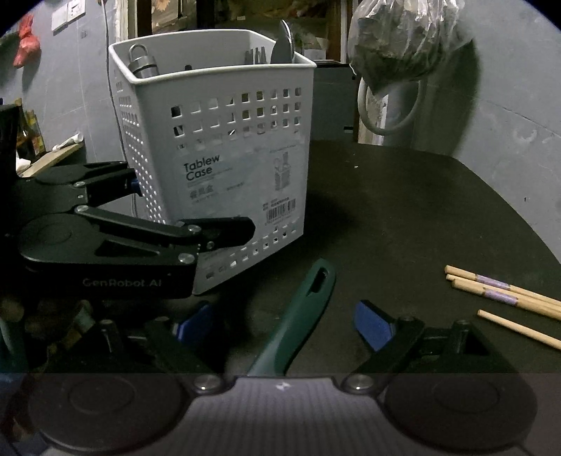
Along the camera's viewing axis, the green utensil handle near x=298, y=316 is 15.9 centimetres out.
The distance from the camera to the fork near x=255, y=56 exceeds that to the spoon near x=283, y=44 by 2.7 centimetres.
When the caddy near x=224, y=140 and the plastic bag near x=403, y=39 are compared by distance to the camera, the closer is the caddy.
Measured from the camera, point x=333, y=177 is 32.3 centimetres away.
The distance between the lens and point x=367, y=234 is 22.9 centimetres.
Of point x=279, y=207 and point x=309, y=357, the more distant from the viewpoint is point x=279, y=207.
